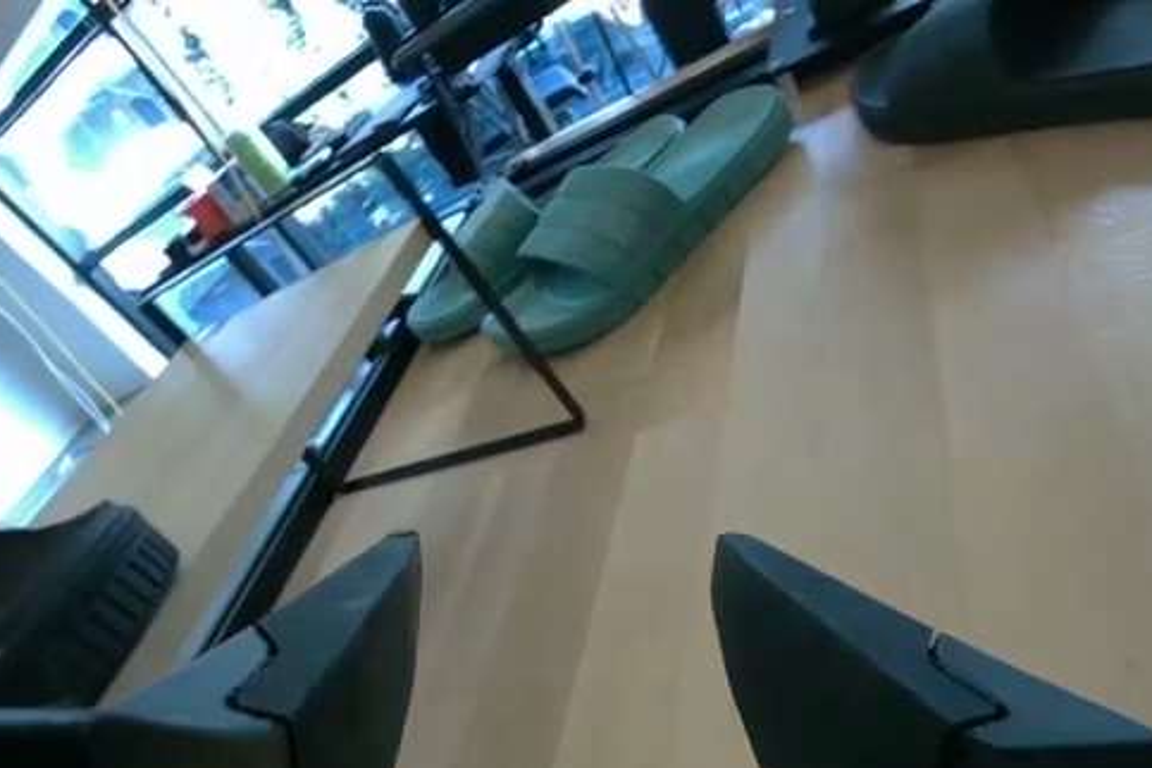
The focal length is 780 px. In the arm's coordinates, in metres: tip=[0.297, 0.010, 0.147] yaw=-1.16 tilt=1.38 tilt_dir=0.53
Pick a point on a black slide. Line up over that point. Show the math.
Black slide: pixel (1002, 67)
Going straight down, the gripper lands: below the picture
Error right in the picture: about 0.213 m
Error up in the picture: about 0.337 m
Picture right, in the arm's axes = (cos(yaw), sin(yaw)) = (cos(-1.16), sin(-1.16)) = (0.399, -0.917)
Picture up, in the arm's axes = (-sin(yaw), cos(yaw)) = (0.917, 0.399)
Move = error right * picture right + error up * picture up = 0.213 * (0.399, -0.917) + 0.337 * (0.917, 0.399) = (0.394, -0.061) m
Target = tip + move = (0.297, 0.010) + (0.394, -0.061) = (0.691, -0.051) m
Distance to move = sqrt(0.394^2 + (-0.061)^2) = 0.399 m
Lined up to begin with (within 0.02 m)? 0.399 >= 0.02, so no
